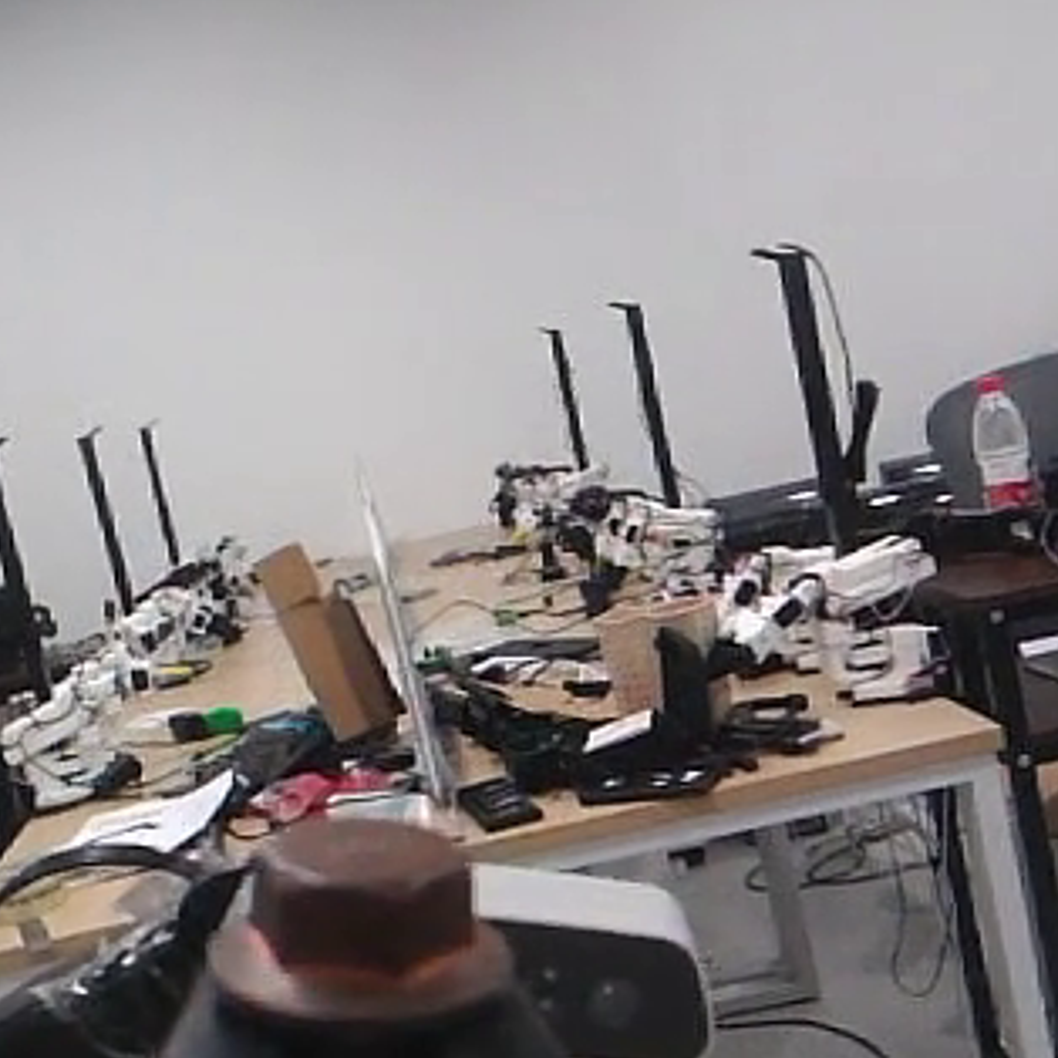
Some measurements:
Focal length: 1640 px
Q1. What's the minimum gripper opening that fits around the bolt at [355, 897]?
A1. 1.4 centimetres

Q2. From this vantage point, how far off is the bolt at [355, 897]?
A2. 10.5 centimetres

